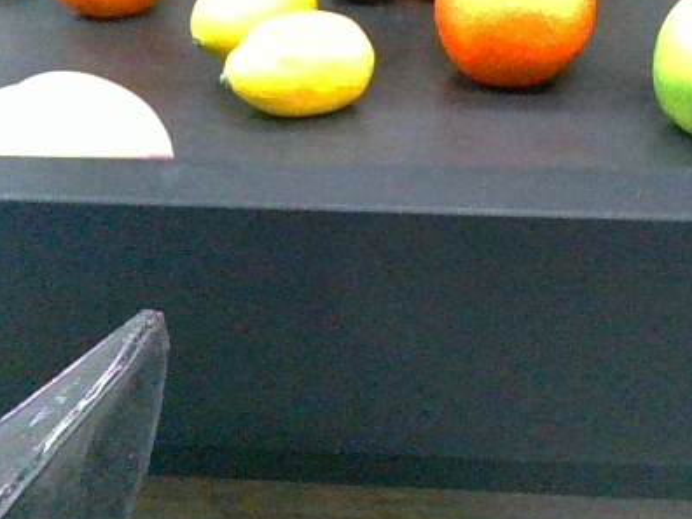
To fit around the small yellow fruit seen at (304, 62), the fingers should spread 5.7 centimetres.
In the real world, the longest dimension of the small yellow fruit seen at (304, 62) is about 8.1 centimetres.
